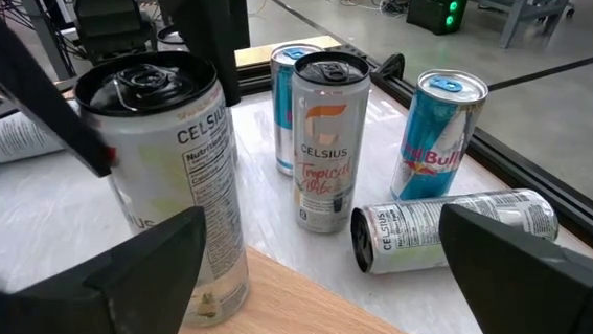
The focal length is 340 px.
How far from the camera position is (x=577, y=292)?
62 millimetres

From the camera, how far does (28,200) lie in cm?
35.6

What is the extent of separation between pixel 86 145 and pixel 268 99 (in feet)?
1.377

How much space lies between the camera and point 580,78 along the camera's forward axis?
2373mm

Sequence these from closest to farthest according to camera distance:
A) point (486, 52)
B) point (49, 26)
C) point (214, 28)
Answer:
point (214, 28), point (49, 26), point (486, 52)

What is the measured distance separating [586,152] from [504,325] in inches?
86.46

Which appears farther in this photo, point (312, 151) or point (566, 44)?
point (566, 44)

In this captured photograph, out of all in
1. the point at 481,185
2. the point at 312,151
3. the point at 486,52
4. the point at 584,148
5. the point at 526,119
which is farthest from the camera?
the point at 486,52

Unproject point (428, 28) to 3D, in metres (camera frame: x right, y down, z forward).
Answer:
(1.225, -1.284, 3.148)

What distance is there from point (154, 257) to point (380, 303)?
0.784 feet

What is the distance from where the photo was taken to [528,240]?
0.079m

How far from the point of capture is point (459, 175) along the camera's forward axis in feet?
1.276

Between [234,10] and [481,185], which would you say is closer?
[481,185]

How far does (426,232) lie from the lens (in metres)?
0.261

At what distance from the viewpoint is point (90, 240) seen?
31.6 centimetres

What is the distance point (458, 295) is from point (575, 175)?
179.3cm

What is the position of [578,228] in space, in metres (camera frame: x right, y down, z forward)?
(0.268, 0.059, 0.322)

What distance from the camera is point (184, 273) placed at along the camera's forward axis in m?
0.089

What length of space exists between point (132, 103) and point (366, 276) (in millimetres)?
237

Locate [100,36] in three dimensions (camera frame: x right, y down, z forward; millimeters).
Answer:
(-231, -154, 390)

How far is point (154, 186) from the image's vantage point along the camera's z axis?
129 millimetres

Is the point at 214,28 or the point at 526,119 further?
the point at 526,119

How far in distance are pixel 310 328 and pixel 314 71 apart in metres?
0.174
